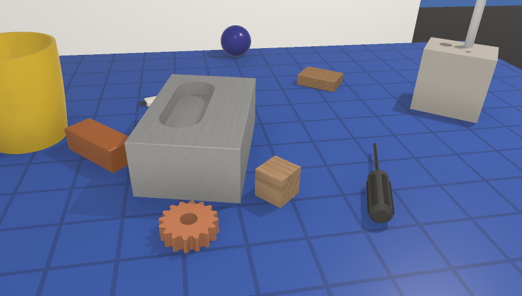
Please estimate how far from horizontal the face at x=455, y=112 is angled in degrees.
90

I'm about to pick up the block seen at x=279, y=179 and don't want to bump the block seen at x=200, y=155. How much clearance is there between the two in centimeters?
1.1

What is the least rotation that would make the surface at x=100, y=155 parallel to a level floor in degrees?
90

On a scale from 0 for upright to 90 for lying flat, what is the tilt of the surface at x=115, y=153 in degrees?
0

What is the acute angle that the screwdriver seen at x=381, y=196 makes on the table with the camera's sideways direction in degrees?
79

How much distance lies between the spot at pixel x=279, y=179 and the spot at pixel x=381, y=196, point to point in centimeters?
8.2

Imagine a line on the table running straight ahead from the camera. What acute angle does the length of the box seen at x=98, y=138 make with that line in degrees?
55

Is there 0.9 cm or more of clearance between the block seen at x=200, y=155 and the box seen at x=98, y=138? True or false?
True.

